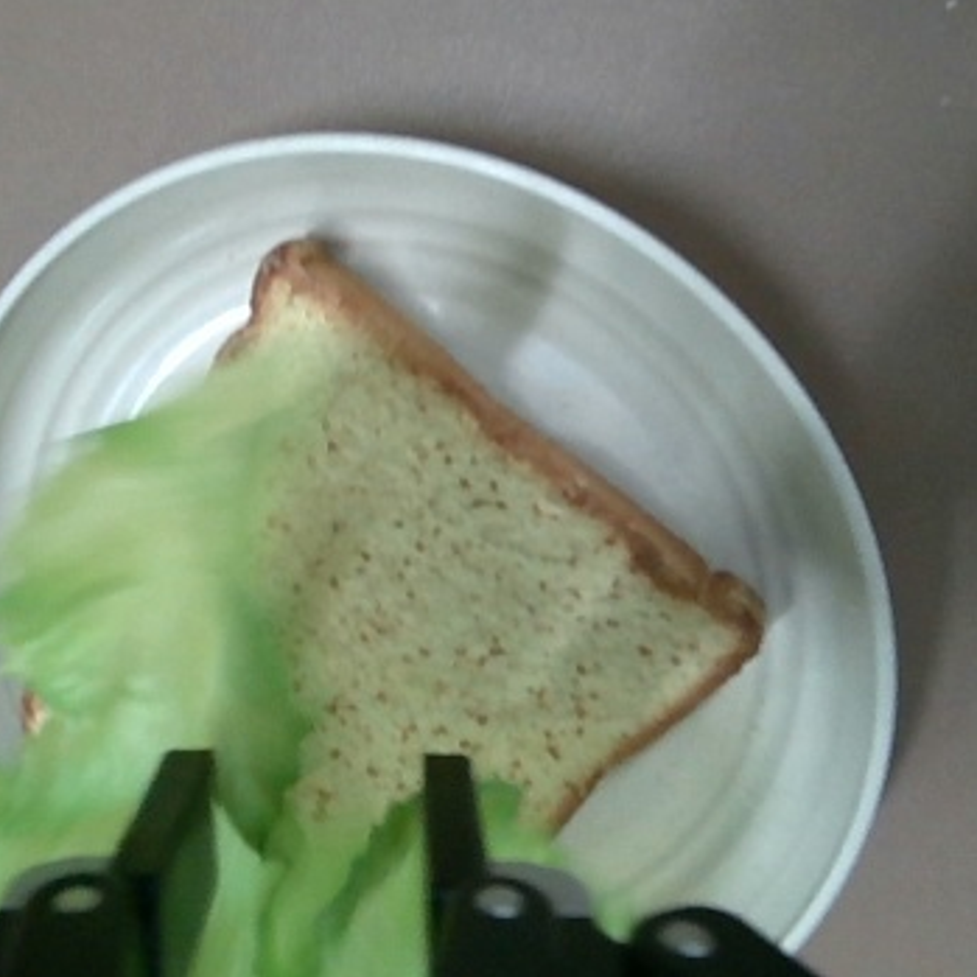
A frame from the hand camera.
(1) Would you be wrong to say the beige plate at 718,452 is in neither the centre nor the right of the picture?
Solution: Yes.
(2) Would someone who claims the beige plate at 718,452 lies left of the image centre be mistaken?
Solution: Yes.
